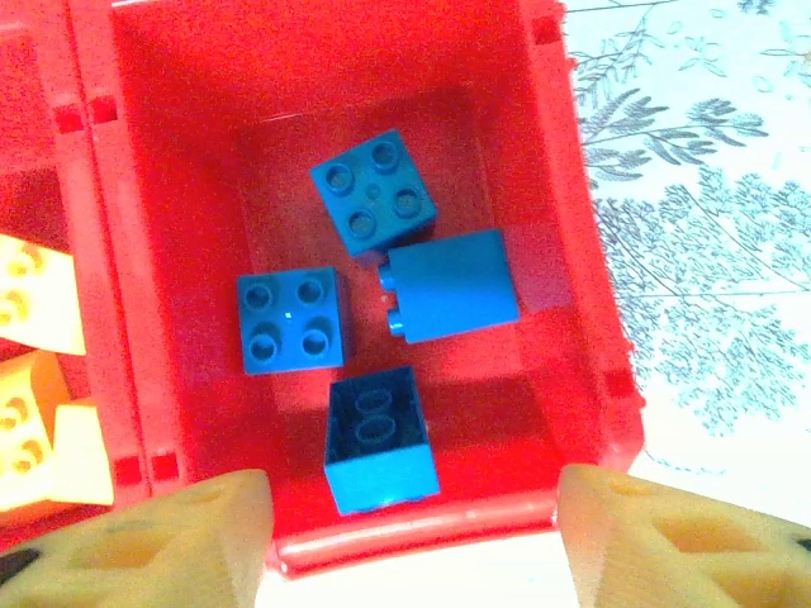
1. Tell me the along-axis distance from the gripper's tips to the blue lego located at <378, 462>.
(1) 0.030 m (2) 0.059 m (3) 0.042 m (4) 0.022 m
(3)
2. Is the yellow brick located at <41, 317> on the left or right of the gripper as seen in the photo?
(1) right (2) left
(2)
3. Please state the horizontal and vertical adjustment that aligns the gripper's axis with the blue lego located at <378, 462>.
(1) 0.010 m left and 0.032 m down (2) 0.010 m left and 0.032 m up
(1)
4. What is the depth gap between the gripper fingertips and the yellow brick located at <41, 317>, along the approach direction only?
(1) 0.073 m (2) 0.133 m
(1)
